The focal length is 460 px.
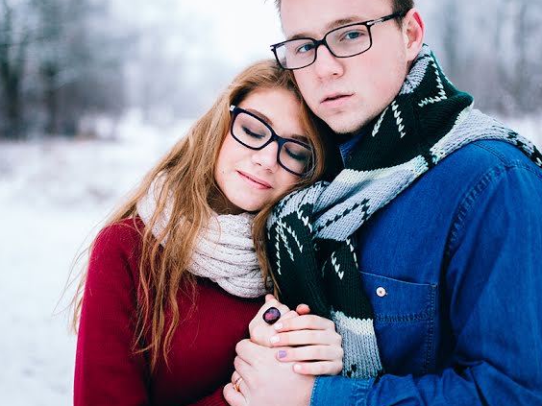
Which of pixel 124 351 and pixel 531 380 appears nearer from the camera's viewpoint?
pixel 531 380

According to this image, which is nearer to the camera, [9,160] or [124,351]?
[124,351]

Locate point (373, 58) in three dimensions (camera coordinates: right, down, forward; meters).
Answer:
(0.34, -0.48, 1.53)

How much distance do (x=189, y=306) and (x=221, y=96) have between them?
86 centimetres

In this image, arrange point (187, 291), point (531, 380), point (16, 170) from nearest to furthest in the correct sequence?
1. point (531, 380)
2. point (187, 291)
3. point (16, 170)

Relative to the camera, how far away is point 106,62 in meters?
20.2

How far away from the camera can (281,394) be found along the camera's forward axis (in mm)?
1330

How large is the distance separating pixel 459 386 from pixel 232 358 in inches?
28.8

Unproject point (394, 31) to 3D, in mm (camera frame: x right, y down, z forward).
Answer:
(427, -595, 1595)

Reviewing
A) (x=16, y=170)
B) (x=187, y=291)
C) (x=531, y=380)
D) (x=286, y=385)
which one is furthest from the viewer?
(x=16, y=170)

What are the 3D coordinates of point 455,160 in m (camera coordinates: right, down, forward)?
(0.53, -0.12, 1.32)

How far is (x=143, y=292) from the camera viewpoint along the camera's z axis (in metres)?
1.50

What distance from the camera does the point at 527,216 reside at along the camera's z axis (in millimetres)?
1156

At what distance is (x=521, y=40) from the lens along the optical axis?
23862 millimetres

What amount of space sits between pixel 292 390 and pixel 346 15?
3.97 feet

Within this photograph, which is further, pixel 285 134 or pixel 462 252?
pixel 285 134

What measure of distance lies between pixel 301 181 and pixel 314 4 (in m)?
0.64

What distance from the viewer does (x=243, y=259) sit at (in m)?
1.62

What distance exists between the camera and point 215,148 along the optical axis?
5.88 feet

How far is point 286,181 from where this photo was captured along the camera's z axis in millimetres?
1761

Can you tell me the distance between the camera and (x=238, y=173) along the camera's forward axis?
1.74 meters

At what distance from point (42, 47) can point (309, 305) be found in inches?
672

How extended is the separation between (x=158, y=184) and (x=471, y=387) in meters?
1.23
